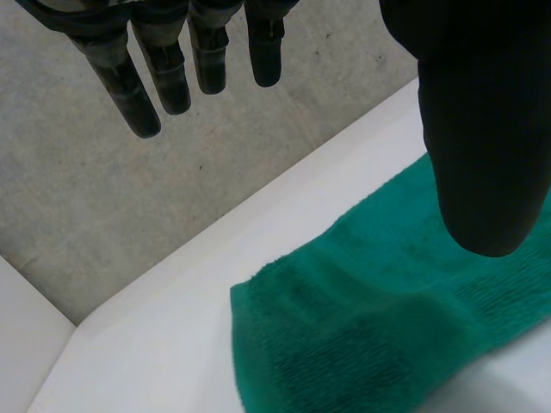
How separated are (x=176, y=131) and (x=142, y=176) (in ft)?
0.34

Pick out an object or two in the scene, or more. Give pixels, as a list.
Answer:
- towel [387, 319]

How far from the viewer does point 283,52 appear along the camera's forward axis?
629mm

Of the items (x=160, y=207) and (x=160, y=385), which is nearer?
(x=160, y=385)

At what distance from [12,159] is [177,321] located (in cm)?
42.5

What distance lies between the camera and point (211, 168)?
0.64 metres

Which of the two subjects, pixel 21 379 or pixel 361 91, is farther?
pixel 361 91

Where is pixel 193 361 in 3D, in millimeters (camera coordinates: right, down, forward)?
(-72, 132, 290)

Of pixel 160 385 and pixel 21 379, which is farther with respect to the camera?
pixel 21 379

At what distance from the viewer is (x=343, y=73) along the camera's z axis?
26.25 inches

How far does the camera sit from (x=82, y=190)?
0.59 meters

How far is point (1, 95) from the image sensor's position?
0.53 m

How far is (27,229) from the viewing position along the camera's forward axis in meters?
0.58

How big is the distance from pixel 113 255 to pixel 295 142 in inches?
16.03

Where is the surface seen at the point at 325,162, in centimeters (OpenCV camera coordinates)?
(8.3, -7.9, 56.8)

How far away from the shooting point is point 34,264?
592 mm

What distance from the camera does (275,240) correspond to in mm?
411

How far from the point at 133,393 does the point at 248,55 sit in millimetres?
550
